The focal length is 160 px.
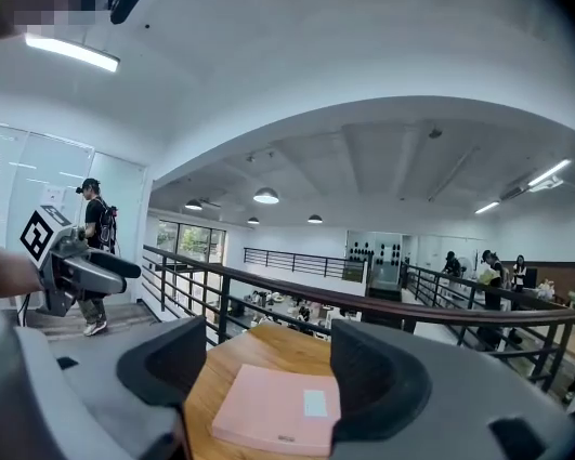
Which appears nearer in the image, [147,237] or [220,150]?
[220,150]

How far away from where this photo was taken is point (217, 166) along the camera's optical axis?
13.952 feet

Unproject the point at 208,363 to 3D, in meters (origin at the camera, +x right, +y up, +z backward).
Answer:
(-0.272, -0.479, -0.438)

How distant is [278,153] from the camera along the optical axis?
3.80 meters

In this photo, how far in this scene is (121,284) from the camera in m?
0.15

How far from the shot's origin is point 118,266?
19.6 cm

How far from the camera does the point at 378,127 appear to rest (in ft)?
8.66

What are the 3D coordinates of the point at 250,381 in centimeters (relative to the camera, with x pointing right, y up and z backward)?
(-9.3, -42.9, -34.9)

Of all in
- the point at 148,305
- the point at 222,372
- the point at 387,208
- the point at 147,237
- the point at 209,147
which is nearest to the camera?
the point at 222,372

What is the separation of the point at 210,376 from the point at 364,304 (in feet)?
2.45

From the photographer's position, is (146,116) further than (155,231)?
No

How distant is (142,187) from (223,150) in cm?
177.6

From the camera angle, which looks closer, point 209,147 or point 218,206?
point 209,147

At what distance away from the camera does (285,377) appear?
388 millimetres

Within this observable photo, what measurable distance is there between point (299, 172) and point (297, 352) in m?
4.66

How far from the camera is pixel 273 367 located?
1.613ft

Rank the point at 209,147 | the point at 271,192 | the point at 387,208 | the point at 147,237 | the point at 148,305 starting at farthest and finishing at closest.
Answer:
the point at 387,208, the point at 147,237, the point at 271,192, the point at 148,305, the point at 209,147

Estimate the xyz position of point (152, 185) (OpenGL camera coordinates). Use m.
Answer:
(-2.244, 0.787, -2.172)

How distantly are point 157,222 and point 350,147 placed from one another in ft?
20.66

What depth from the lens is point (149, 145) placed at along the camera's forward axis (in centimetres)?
205.8

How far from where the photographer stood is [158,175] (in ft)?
7.11

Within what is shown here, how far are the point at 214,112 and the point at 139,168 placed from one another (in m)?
1.63

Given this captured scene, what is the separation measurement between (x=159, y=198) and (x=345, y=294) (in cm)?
600.7
